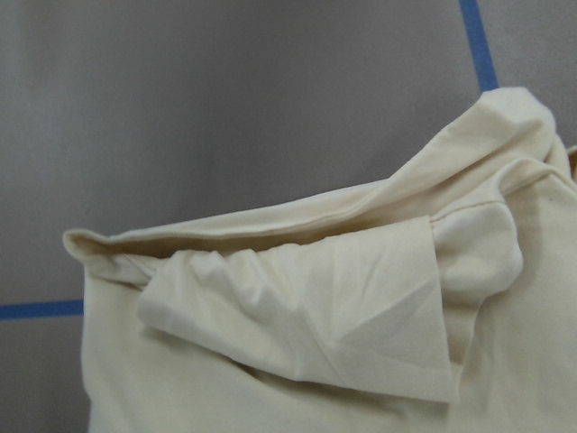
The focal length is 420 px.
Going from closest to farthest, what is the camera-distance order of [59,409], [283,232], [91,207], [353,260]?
[353,260]
[283,232]
[59,409]
[91,207]

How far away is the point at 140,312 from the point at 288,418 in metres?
0.094

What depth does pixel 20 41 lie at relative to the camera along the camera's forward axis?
1.132ft

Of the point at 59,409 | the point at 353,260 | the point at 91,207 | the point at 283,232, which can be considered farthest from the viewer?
the point at 91,207

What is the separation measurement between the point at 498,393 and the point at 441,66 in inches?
7.17

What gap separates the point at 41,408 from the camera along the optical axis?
0.826 ft

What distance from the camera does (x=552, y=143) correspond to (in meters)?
0.205

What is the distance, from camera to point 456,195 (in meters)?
0.211

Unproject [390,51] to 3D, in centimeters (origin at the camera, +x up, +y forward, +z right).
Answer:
(10.3, 26.2, 6.4)

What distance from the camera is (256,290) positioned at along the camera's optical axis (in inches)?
8.24

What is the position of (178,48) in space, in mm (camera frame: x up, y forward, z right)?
(121, 303, -81)

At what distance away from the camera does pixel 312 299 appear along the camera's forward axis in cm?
20.3

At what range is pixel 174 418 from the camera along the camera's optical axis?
21.4 cm

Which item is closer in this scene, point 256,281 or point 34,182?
point 256,281

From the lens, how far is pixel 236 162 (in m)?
0.267

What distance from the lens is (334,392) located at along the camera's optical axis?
0.205 m

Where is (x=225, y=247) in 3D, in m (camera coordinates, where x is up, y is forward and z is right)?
(-0.018, 0.234, -0.036)

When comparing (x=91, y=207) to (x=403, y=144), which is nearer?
(x=403, y=144)

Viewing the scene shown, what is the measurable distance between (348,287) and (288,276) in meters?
0.031

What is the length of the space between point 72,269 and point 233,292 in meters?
0.128

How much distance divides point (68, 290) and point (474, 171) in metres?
0.254

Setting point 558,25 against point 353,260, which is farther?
point 558,25

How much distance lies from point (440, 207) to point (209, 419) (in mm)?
159
